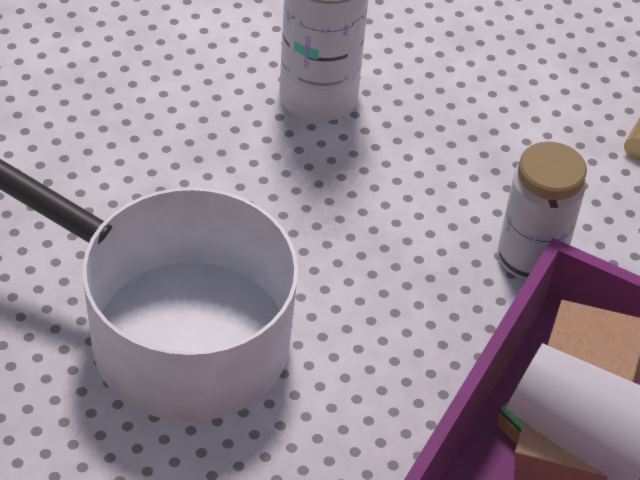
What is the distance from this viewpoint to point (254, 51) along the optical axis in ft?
5.155

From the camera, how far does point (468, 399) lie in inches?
48.38

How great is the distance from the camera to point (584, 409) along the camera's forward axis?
1.167 m

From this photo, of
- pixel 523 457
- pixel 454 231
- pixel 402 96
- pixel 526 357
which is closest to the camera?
pixel 523 457

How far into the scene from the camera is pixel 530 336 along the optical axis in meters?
1.361

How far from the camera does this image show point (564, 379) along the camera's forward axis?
1.176 meters

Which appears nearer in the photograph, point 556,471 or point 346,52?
point 556,471

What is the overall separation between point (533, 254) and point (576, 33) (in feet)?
1.105

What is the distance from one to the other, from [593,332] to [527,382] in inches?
3.82

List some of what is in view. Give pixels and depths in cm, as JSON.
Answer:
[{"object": "pot", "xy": [180, 295], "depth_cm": 136.8}]

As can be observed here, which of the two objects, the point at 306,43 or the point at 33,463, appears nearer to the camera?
the point at 33,463

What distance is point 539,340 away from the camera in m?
1.359

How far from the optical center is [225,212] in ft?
4.391

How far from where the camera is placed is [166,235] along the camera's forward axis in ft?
4.460

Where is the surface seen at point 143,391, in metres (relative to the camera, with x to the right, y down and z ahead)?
(-0.140, 0.120, 1.270)

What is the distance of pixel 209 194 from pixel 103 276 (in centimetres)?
11.1

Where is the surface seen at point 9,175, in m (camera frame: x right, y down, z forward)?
(-0.252, -0.052, 1.302)

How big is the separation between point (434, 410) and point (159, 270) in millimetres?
268
